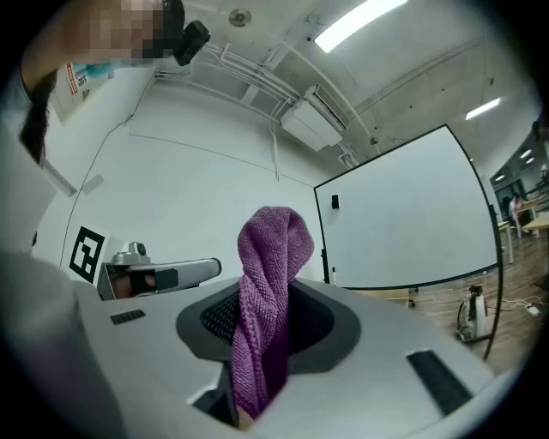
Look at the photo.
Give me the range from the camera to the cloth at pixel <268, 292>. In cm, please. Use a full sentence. The range from the camera to the cloth at pixel <268, 292> is 8.2 cm.
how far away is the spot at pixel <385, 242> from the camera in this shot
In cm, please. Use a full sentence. The spot at pixel <385, 242> is at a depth of 65.6 cm.
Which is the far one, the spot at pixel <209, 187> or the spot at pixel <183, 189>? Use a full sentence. Comparing how far the spot at pixel <209, 187> and the spot at pixel <183, 189> are from the camera, the farther is the spot at pixel <209, 187>.
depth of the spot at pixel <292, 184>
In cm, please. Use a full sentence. The z-distance from the camera to the spot at pixel <292, 184> is 168.3 cm.
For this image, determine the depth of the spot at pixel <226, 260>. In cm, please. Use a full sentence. From where the picture was taken, the spot at pixel <226, 260> is about 93.5 cm away.
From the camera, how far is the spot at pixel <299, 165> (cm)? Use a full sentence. The z-distance from the camera to the spot at pixel <299, 165> is 197.4 cm.
